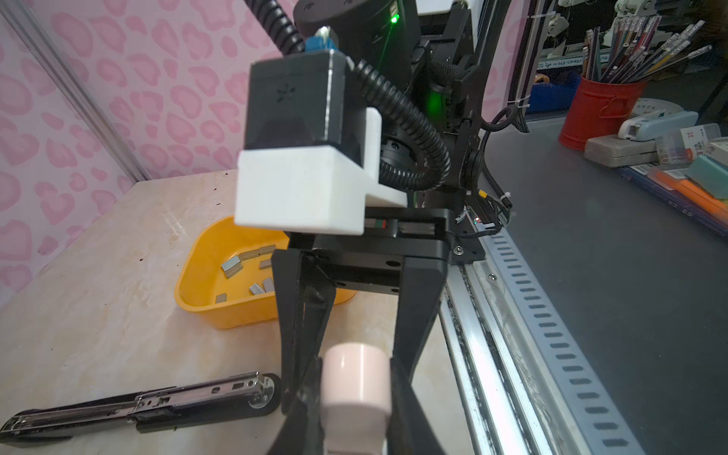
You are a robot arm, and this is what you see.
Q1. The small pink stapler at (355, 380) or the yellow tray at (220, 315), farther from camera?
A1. the yellow tray

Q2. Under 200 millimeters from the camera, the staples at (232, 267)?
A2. nope

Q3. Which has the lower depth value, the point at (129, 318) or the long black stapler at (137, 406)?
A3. the long black stapler at (137, 406)

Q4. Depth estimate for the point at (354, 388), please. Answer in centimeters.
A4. approximately 7.0 centimeters

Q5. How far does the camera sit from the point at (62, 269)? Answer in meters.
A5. approximately 0.480 meters

